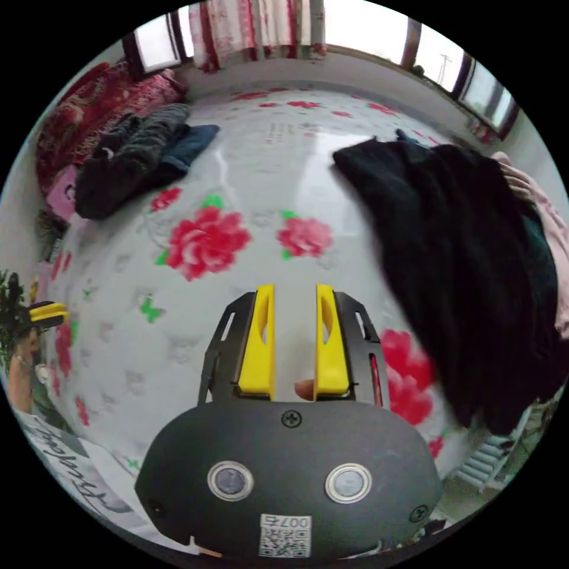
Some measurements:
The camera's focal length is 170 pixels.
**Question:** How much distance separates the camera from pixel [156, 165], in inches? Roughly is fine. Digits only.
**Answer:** 9

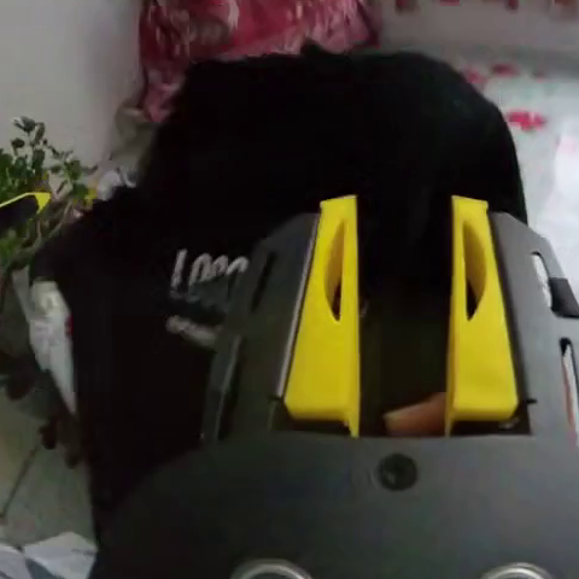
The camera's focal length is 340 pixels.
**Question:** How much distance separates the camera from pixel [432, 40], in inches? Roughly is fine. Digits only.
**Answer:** 49

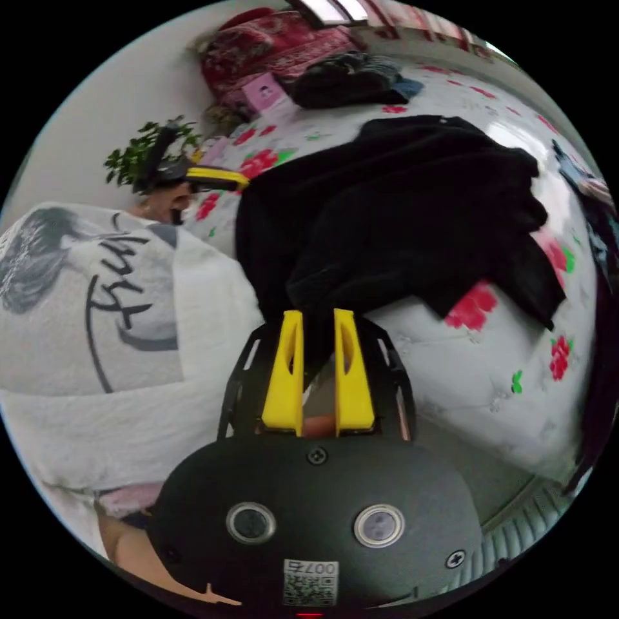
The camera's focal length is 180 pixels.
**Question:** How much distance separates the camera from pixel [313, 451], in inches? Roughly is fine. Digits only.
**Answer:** 2

